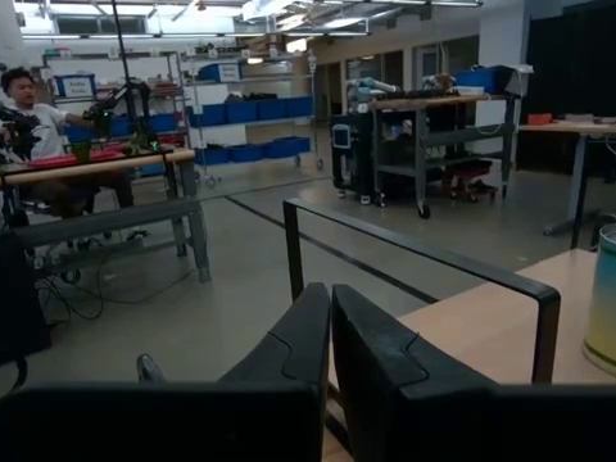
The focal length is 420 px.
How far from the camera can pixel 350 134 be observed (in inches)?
151.22

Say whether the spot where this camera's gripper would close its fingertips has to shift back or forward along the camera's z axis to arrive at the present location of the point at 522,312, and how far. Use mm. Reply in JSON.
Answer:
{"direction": "forward", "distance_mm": 267}

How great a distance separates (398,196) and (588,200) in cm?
154.8

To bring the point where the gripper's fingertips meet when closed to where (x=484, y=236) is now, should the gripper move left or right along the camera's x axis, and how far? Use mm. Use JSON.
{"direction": "right", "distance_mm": 1233}

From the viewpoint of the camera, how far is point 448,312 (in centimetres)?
39.8

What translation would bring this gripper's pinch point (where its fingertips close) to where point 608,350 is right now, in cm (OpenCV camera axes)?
(20.3, 6.4, 18.2)

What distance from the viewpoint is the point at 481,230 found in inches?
120.35

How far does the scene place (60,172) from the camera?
6.646ft

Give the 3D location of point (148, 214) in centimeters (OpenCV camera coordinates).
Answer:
(-90.9, -9.0, 233.9)

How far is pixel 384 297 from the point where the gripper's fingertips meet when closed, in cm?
226.6

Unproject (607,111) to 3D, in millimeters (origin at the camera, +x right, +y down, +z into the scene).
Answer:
(2391, -957, 3346)

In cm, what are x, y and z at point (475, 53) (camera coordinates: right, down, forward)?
(189.8, -201.7, 475.2)

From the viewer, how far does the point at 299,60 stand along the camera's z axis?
15.229 ft

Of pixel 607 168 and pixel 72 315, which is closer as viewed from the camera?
pixel 72 315

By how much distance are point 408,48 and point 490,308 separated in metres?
5.058

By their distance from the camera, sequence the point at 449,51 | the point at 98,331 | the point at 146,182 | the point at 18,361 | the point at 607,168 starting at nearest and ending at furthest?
1. the point at 18,361
2. the point at 98,331
3. the point at 146,182
4. the point at 607,168
5. the point at 449,51

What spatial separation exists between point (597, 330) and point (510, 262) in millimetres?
2469

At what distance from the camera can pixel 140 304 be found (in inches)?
93.03

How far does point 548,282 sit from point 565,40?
4.054 metres

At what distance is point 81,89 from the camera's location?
350.7cm

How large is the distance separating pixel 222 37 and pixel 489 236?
346.9cm

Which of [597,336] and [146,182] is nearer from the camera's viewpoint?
[597,336]

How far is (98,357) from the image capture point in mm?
1892

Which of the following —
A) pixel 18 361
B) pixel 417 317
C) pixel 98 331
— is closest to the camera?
pixel 417 317

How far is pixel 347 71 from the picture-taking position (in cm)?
497.6

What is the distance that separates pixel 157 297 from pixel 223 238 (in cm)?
101.2

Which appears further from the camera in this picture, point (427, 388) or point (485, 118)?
point (485, 118)
